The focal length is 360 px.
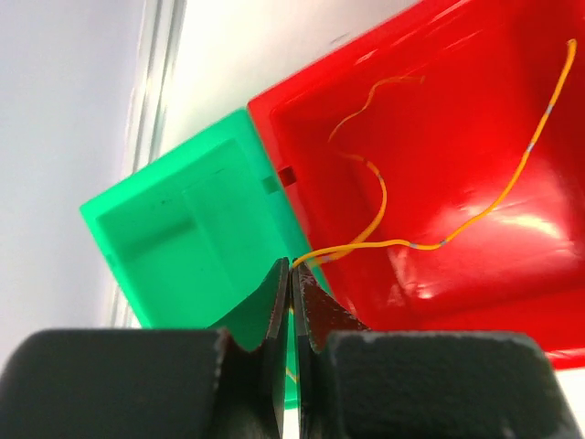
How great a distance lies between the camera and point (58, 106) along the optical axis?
0.262m

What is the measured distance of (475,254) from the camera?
19.9 centimetres

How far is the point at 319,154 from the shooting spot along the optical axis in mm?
190

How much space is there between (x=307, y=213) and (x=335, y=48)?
0.347 ft

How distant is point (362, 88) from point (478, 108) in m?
0.062

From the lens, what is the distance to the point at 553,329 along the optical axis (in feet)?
0.564

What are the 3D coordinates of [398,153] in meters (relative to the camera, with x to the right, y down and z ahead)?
(0.060, -0.041, 0.200)

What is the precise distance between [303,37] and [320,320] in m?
0.179

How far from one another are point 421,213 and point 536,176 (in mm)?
58

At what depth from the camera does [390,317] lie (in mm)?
217

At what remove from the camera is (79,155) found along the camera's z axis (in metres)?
0.294

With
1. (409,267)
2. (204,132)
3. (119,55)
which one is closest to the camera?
(204,132)

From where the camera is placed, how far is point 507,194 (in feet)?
0.609

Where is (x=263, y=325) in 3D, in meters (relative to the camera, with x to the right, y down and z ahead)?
(-0.006, 0.022, 0.081)

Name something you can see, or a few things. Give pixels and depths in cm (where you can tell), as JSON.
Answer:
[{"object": "red bin", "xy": [512, 137], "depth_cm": 17.8}, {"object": "wire", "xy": [402, 241]}]

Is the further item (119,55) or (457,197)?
(119,55)

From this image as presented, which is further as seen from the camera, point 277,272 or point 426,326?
point 426,326

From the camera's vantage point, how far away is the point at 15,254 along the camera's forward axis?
0.925 ft
